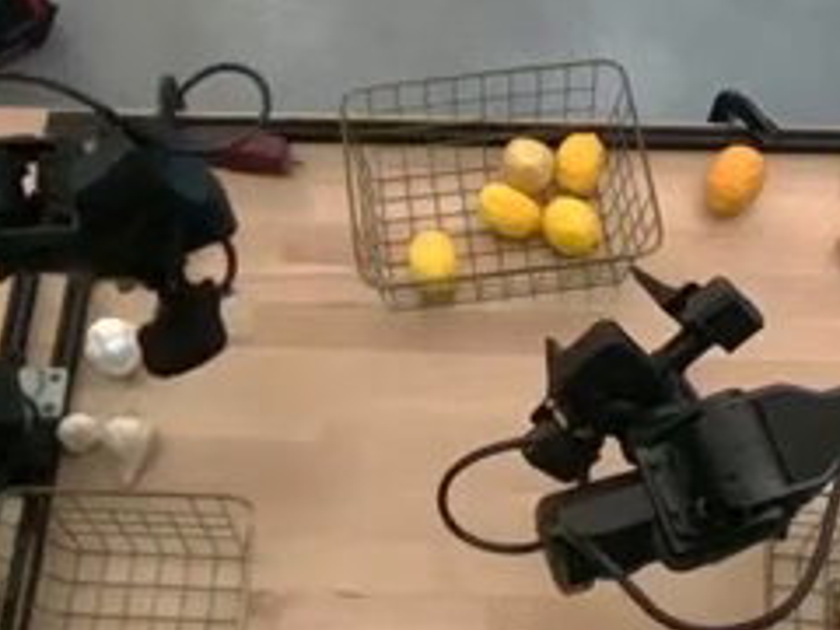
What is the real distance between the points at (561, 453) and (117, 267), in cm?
33.6
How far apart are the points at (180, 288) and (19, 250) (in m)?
0.158
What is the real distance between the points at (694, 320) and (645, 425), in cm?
7.5
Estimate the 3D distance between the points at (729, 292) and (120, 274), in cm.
42.3
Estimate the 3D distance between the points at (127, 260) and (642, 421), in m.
0.375
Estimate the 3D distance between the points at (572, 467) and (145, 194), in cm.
33.6
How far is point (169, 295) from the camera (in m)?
0.833
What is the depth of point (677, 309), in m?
0.726
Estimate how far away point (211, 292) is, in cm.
84.9
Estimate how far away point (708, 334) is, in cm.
72.0
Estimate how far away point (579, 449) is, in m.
0.757
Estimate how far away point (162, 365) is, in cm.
82.5
